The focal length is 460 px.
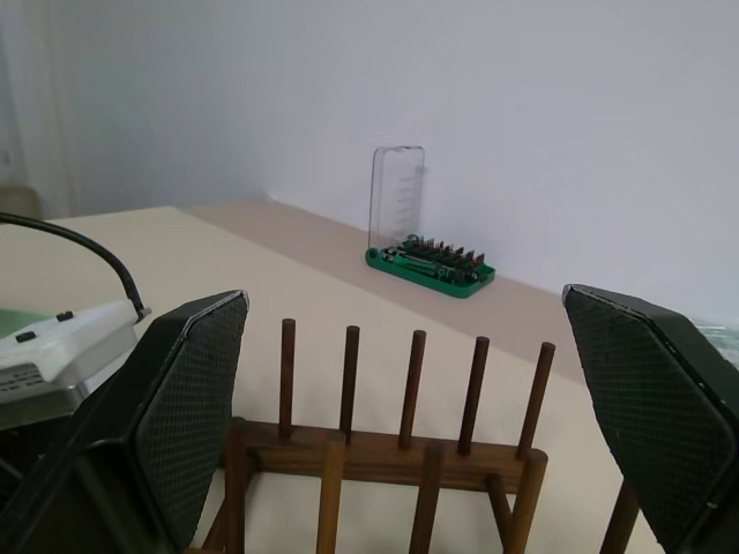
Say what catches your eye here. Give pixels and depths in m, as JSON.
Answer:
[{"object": "pegs", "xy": [410, 387], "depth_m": 0.242}]

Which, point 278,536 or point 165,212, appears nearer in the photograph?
point 278,536

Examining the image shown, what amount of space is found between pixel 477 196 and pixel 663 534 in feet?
1.956

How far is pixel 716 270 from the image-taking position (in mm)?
479

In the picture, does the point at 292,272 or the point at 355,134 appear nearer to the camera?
the point at 292,272

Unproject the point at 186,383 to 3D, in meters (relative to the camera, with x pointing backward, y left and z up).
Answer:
(-0.070, 0.027, -0.016)

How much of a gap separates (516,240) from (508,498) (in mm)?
410

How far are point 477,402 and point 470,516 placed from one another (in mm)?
65

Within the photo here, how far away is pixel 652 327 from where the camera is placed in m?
0.074

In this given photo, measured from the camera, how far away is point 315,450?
0.877ft

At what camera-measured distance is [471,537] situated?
24.2 cm

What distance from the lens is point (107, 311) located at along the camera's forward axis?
7.25 inches

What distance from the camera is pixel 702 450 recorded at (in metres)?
0.062

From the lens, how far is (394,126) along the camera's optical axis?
27.38 inches

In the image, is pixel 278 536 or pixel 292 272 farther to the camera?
pixel 292 272

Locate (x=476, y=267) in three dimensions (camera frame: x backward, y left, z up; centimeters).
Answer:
(-61.0, -15.0, 1.4)

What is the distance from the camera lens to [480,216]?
25.07 inches

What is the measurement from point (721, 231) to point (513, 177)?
23.3cm
